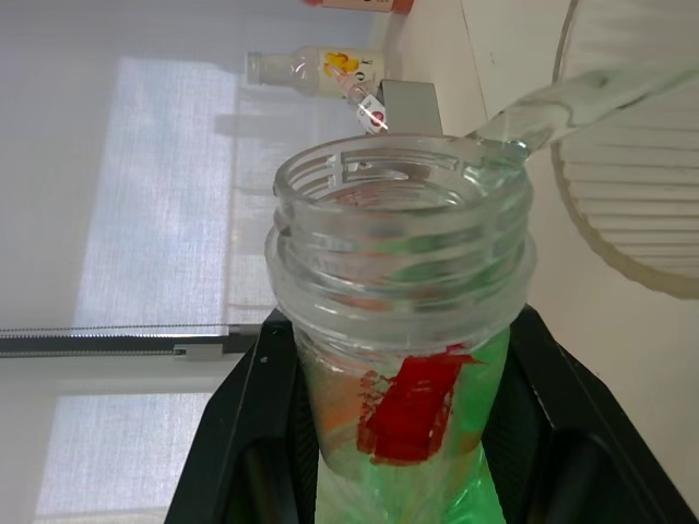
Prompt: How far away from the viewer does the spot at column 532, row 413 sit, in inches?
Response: 2.3

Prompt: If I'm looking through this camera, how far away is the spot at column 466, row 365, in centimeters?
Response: 6.0

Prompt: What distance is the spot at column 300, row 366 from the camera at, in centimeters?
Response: 6.8

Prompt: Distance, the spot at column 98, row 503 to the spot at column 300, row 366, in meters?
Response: 0.775

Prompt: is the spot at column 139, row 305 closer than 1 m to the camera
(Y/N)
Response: Y

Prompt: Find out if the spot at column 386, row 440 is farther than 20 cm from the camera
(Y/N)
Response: N

